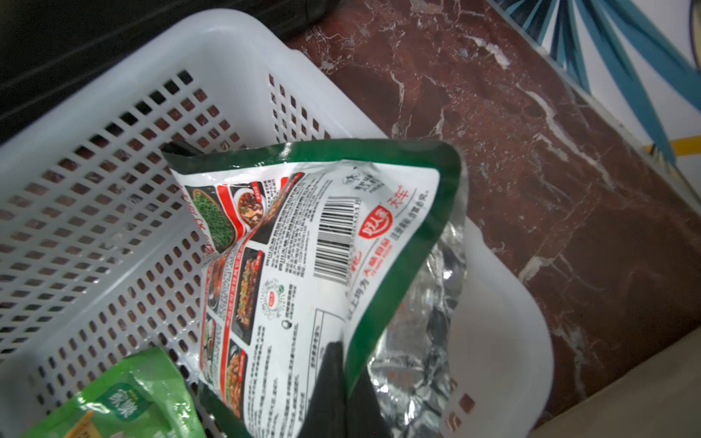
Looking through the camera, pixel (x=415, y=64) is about 265mm away.
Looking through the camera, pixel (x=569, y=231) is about 227mm away.
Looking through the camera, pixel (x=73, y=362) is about 201mm away.
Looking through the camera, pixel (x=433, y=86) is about 259mm away.
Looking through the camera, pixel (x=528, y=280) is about 218mm away.
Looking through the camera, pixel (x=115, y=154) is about 161mm away.
